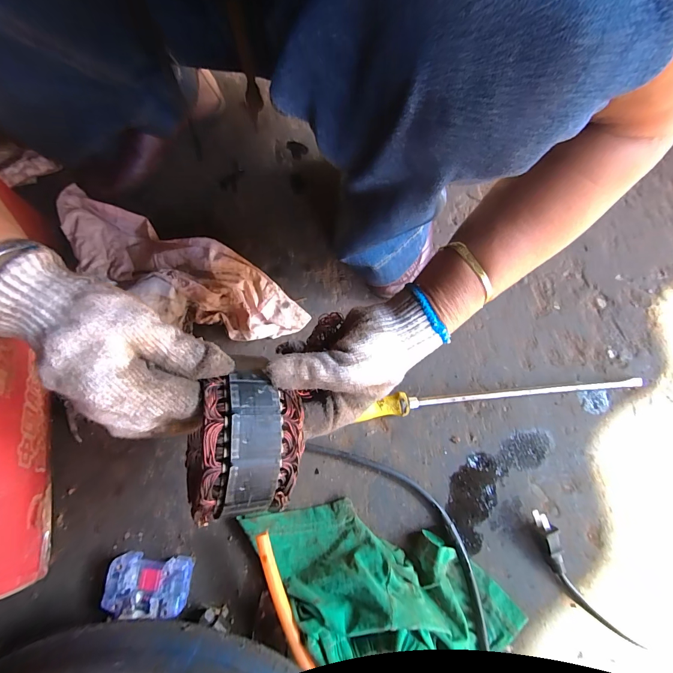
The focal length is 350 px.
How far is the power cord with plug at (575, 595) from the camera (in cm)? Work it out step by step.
Endpoints: (533, 509), (635, 646)
Real size ~ 17.3 cm
Apparent size = sqrt((635 - 533)**2 + (646 - 509)**2) = 171 px
Distance = focal length * real size / apparent size = 350 * 17.3 / 171 = 35.4 cm
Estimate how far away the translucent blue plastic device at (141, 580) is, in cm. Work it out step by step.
Endpoints: (104, 585), (190, 585)
Real size ~ 8.6 cm
Apparent size = 190 - 104 = 86 px
Distance = focal length * real size / apparent size = 350 * 8.6 / 86 = 35.0 cm
